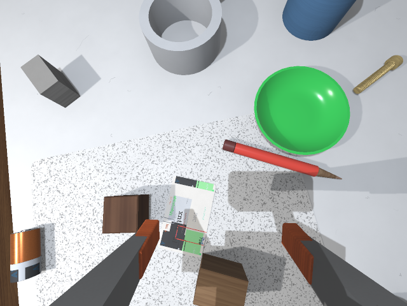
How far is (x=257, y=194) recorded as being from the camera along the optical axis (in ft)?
0.770

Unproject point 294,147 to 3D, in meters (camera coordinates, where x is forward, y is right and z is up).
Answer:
(0.230, 0.109, 0.006)

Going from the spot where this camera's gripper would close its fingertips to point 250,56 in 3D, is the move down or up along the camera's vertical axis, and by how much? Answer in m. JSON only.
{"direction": "up", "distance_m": 0.187}

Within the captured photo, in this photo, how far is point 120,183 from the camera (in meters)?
0.244

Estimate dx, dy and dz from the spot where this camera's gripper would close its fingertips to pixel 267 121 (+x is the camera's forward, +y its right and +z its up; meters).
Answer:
(0.109, 0.069, 0.093)

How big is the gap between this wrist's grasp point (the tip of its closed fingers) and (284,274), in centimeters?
14.3

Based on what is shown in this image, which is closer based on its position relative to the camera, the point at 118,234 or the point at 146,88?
the point at 118,234

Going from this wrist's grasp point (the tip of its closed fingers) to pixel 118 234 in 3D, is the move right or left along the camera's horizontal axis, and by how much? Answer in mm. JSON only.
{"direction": "left", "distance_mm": 114}

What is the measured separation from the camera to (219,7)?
228 mm

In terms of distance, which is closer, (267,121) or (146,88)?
(267,121)

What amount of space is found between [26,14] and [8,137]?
19.3 centimetres

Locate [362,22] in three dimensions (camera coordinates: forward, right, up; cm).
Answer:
(27.0, 22.2, 18.1)

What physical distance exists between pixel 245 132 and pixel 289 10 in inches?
6.78

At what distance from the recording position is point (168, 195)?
9.41 inches

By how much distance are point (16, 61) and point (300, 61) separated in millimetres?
407

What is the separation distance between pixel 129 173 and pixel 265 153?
0.171 meters

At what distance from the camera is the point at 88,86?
0.888ft

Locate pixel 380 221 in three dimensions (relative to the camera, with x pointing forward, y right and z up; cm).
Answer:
(22.4, 20.5, -7.9)

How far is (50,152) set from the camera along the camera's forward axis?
256 millimetres

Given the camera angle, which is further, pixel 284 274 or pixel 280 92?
pixel 280 92

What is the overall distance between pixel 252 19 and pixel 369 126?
213 millimetres

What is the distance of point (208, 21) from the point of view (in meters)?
0.260

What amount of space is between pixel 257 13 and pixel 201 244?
322 millimetres

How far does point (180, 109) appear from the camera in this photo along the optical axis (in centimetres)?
25.9

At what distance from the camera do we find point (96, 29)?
0.287 meters
